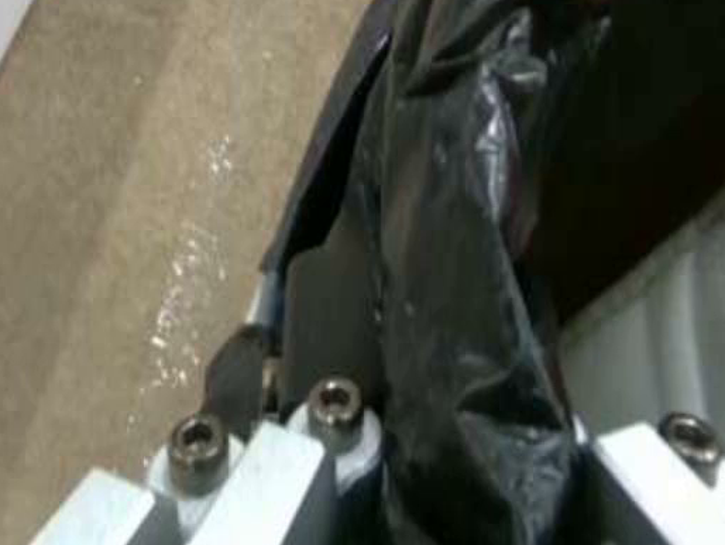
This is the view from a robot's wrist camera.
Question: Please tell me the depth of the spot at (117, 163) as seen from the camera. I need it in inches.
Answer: 24.6 inches

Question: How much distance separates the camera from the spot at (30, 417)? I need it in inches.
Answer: 20.5 inches

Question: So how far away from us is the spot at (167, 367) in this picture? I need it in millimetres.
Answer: 558 millimetres

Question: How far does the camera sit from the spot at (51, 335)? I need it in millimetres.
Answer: 549 millimetres

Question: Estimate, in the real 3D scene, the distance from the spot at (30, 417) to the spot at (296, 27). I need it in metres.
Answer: 0.395 metres

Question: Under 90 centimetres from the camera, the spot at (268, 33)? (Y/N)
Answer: Y

